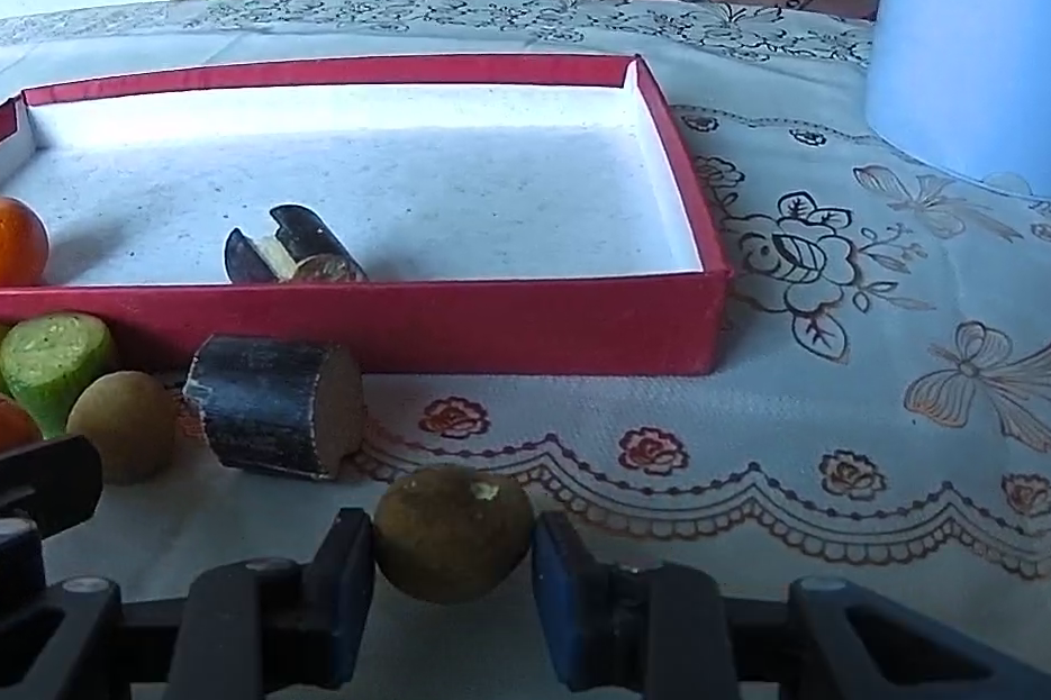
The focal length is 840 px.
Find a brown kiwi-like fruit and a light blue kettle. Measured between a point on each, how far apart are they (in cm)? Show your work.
Brown kiwi-like fruit: pixel (453, 527), depth ~ 13.6 cm
Light blue kettle: pixel (1015, 55), depth ~ 30.4 cm
Offset in the image plane ~ 30.1 cm
Depth offset = 30.4 - 13.6 = 16.8 cm
Total distance = sqrt(offset in the image plane**2 + depth offset**2) = sqrt(30.1**2 + 16.8**2) = 34.5 cm
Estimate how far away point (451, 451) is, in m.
0.210
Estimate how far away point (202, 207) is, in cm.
33.3
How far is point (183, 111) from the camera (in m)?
0.391
